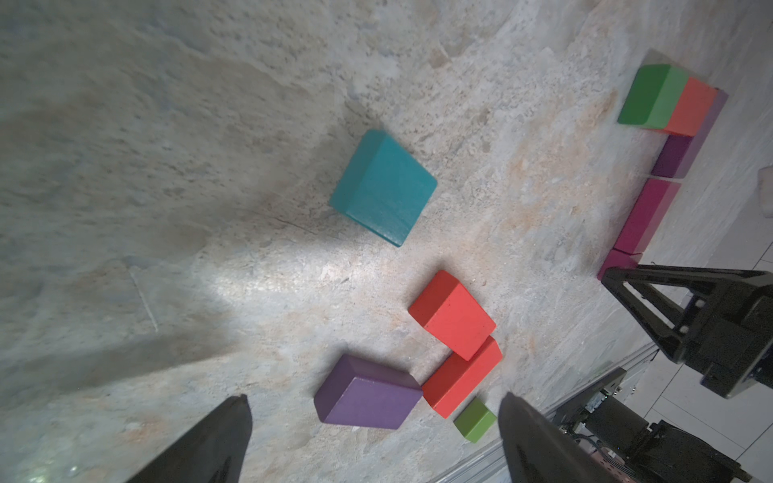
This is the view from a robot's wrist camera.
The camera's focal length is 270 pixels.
The side of the gripper that the purple stem block at pixel x=678, y=155 is on is the right.
The left/right displacement of the green square at pixel x=648, y=95 relative to the tool tip is 16.0 cm to the right.
Considering the teal block at pixel x=383, y=188 and the red square at pixel x=690, y=108, the one nearest the gripper tips turns out to be the teal block.
